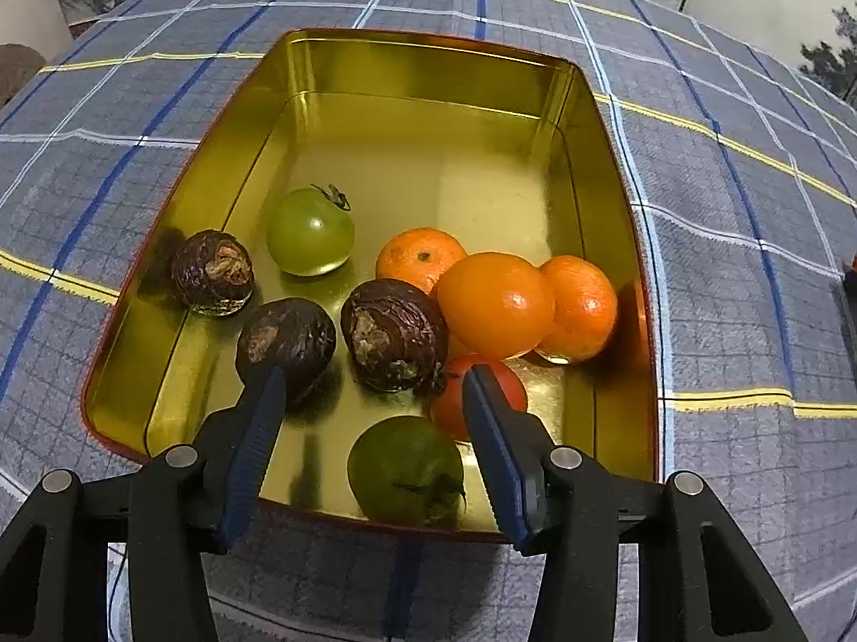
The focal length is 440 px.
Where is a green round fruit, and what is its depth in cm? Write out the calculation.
Position in the image: (312, 225)
Endpoints: (299, 188), (320, 274)
Apparent size = sqrt((320 - 299)^2 + (274 - 188)^2) = 89 px
Actual size ≈ 3.6 cm
Distance from the camera = focal length * actual size / apparent size = 440 * 3.6 / 89 = 17.8 cm
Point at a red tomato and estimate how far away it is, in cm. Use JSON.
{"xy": [446, 411], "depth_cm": 13.4}
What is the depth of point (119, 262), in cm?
19.8
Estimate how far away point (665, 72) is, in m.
0.312
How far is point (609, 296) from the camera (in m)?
0.141
